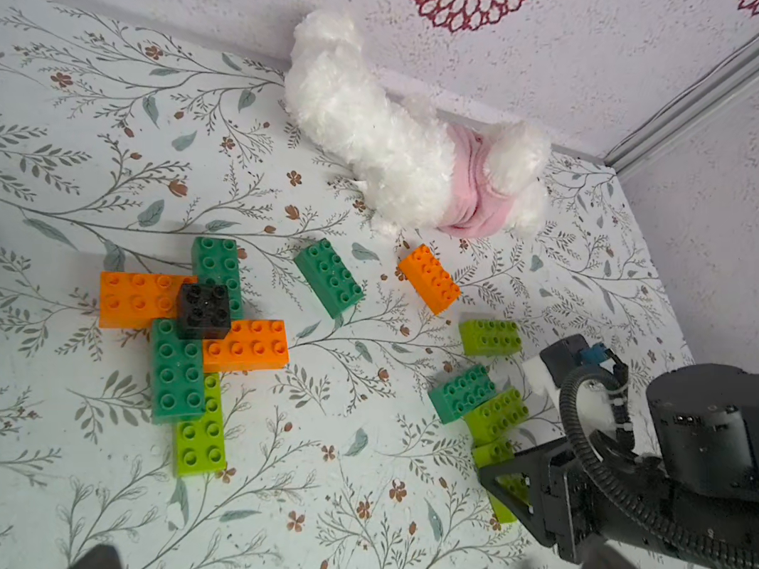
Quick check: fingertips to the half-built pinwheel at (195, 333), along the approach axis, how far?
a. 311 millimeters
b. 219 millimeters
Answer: b
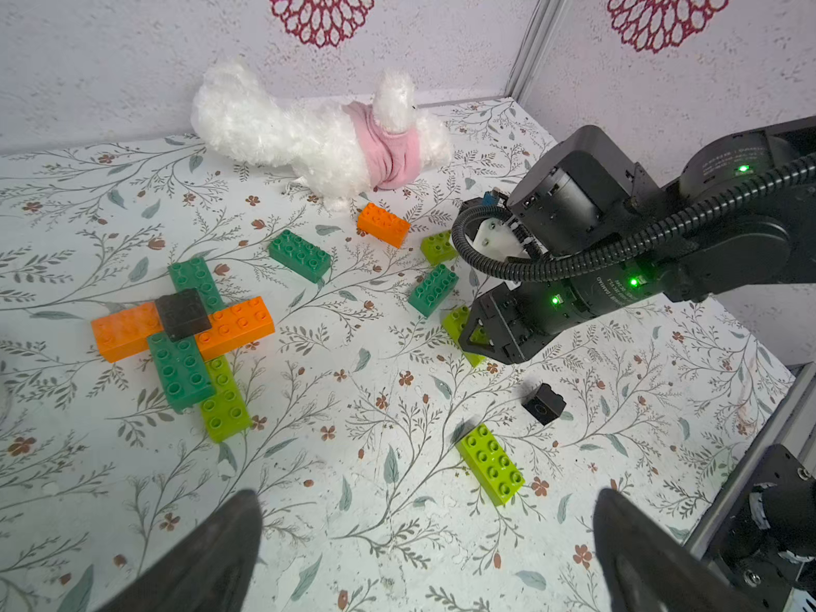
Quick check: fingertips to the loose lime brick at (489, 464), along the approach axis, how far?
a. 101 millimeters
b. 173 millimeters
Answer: b
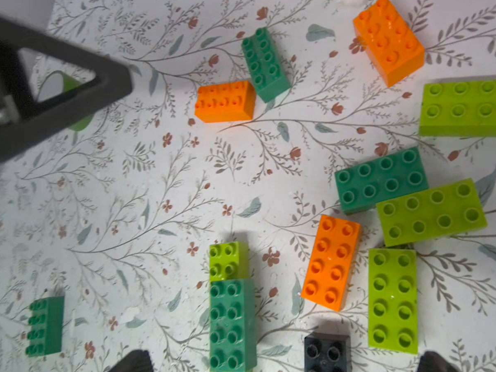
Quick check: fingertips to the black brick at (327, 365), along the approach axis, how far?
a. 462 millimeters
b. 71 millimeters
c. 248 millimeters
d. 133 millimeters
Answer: b
